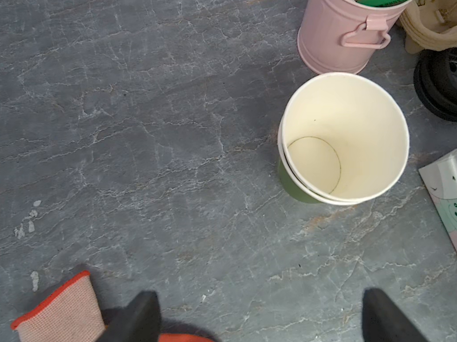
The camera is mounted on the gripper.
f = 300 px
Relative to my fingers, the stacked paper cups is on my right.
